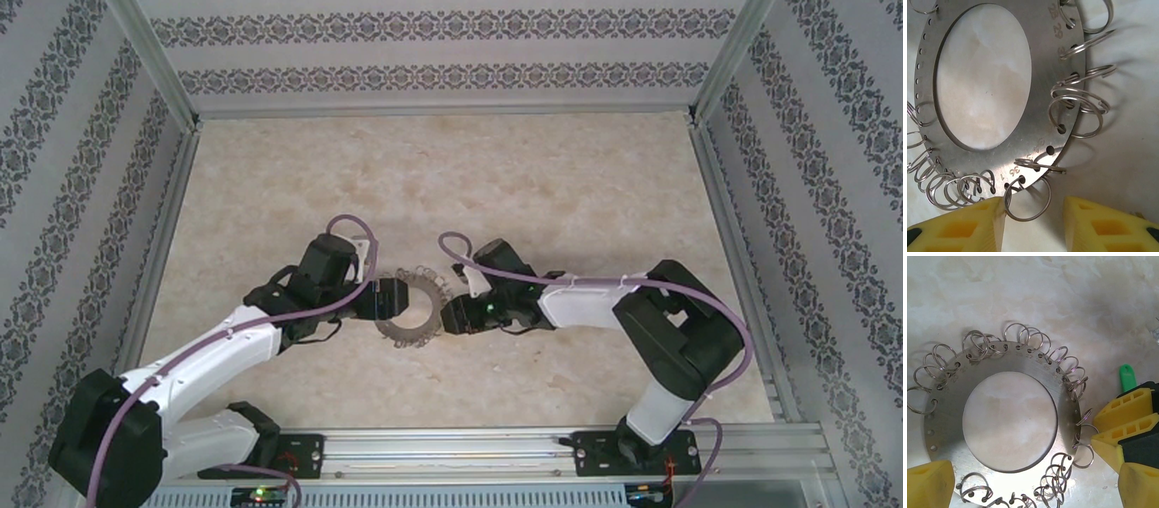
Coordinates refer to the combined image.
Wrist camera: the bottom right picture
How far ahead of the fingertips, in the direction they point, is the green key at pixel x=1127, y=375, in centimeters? About 16.9 cm along the axis.
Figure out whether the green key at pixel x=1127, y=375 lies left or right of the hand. I'd say right.
